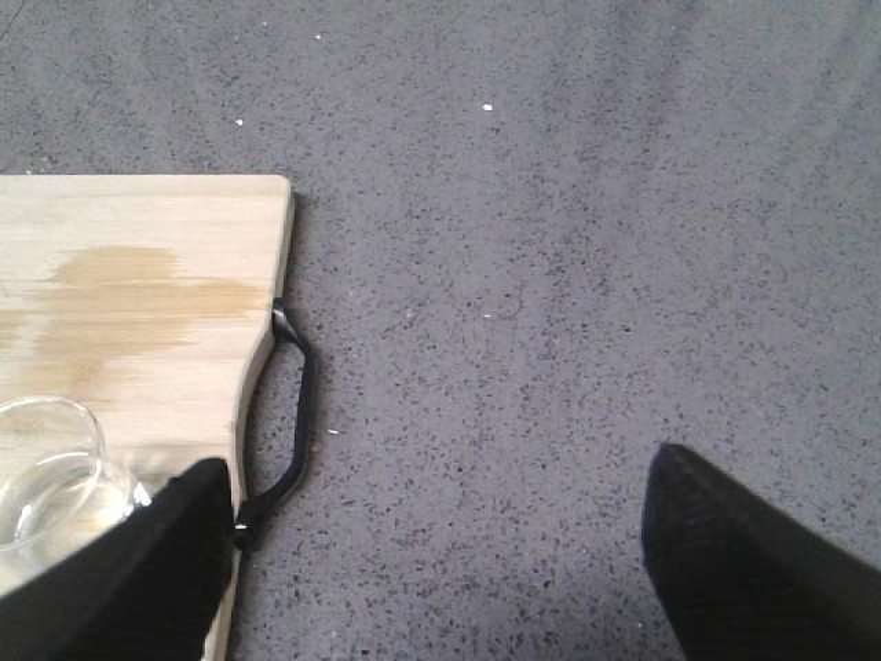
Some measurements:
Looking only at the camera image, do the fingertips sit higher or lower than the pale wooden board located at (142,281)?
lower
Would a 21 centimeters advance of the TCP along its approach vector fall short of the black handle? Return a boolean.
false
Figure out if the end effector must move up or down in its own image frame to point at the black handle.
down
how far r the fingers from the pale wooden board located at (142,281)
24.7 centimeters
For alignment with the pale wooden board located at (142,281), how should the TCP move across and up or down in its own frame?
left: 13.8 centimeters and down: 2.5 centimeters
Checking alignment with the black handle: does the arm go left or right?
left
